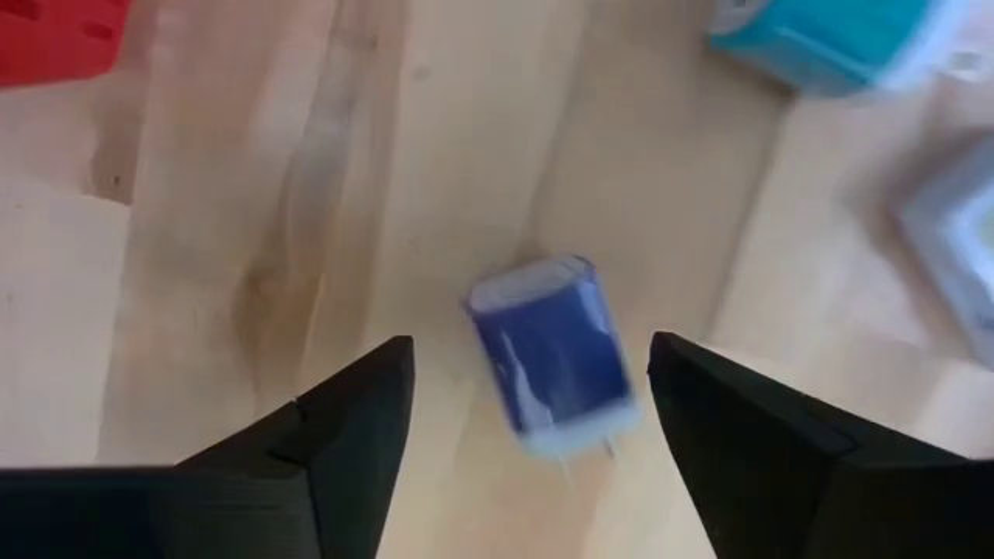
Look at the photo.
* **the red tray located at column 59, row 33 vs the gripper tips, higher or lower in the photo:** Higher
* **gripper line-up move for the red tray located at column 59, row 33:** Left by 9.4 cm, up by 6.5 cm
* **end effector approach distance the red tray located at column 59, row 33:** 1.1 cm
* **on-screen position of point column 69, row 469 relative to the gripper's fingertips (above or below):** Below
